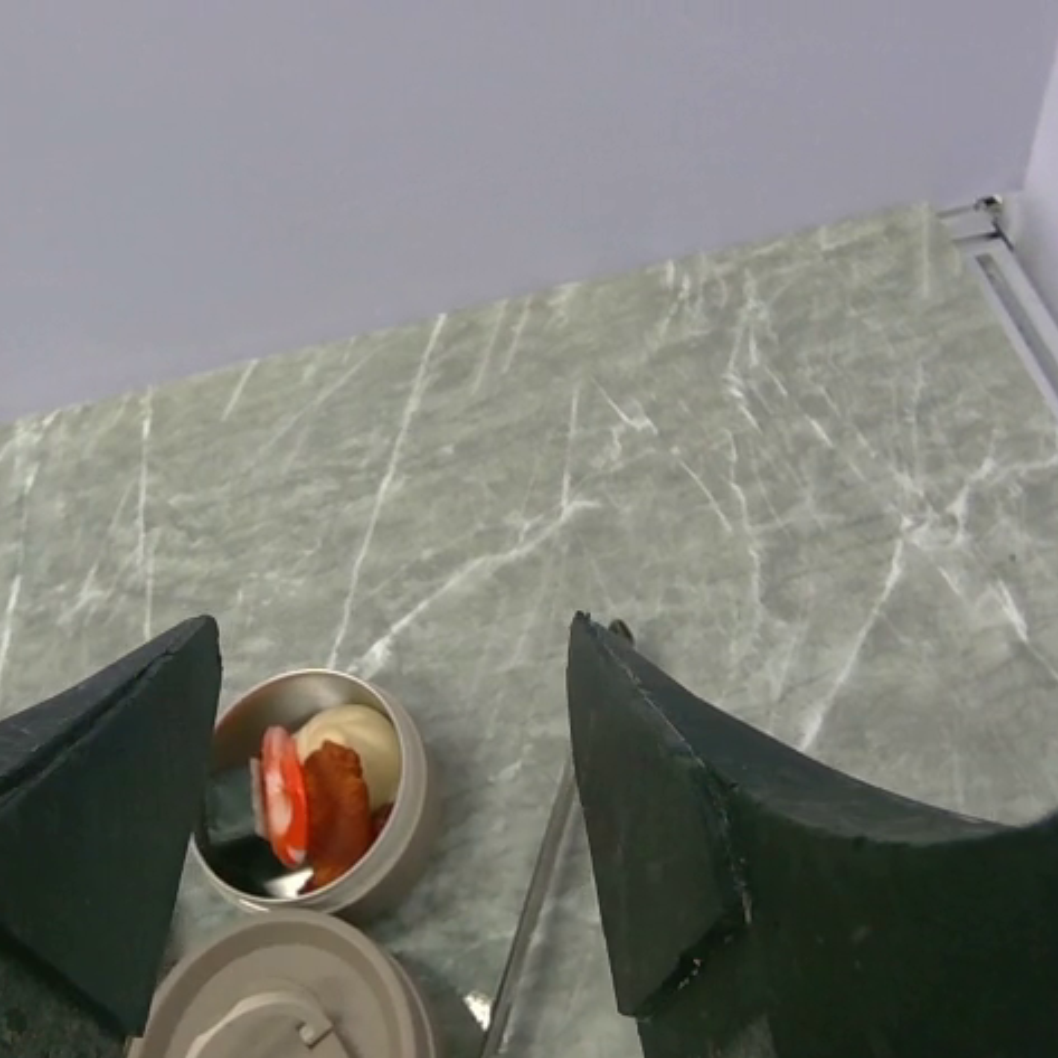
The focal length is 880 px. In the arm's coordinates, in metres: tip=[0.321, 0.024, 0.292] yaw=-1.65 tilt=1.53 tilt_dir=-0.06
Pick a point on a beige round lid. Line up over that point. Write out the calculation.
Beige round lid: at (291, 994)
Going straight down, the gripper lands at: (625, 972)
Offset right in the picture ≈ -0.116 m
Offset up in the picture ≈ -0.015 m
Picture right, in the arm's axes = (cos(yaw), sin(yaw)) = (cos(-1.65), sin(-1.65)) = (-0.079, -0.997)
Picture up, in the arm's axes = (-sin(yaw), cos(yaw)) = (0.997, -0.079)
Move = offset right × picture right + offset up × picture up = -0.116 × (-0.079, -0.997) + (-0.015) × (0.997, -0.079) = (-0.006, 0.117) m
Goal = tip + move = (0.321, 0.024) + (-0.006, 0.117) = (0.315, 0.141) m
Length of the move = √((-0.006)² + 0.117²) = 0.117 m
Lined up already (within 0.02 m)? 0.117 ≥ 0.02, so no
